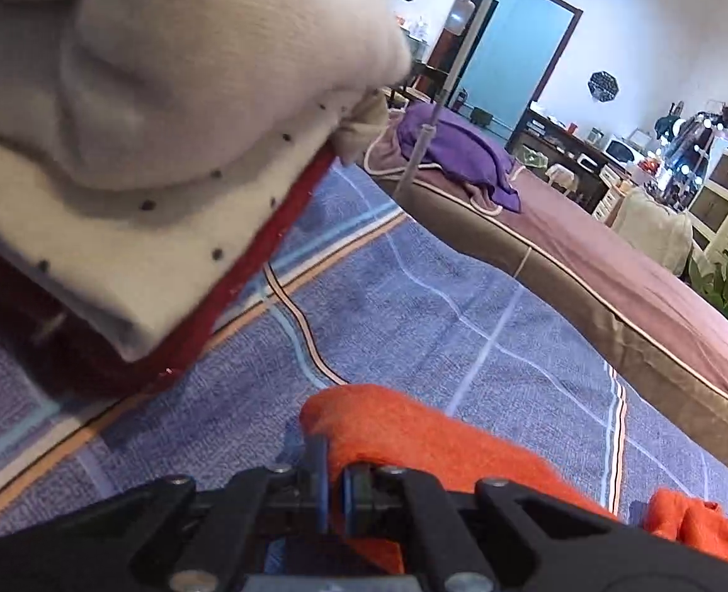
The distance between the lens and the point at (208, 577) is 6 cm.
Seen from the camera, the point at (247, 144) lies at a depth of 14 cm.
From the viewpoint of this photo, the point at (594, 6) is 368 cm away.
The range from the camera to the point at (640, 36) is 359 cm.
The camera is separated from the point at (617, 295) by 81 cm.
